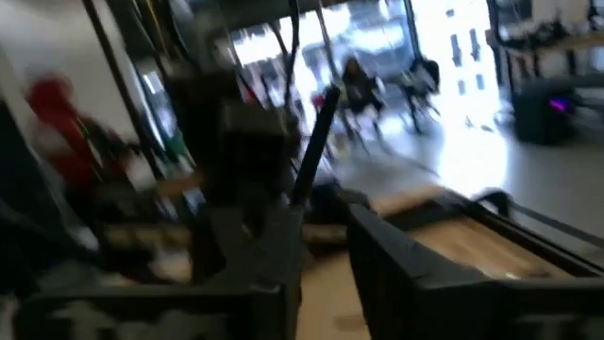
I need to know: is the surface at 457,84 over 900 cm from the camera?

no

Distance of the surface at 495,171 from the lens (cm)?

255.3 cm

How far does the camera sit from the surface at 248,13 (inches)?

160.1 in

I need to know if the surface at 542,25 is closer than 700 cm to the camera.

yes

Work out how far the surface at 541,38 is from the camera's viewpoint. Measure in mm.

2951 mm

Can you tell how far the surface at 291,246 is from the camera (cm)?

7.4 cm

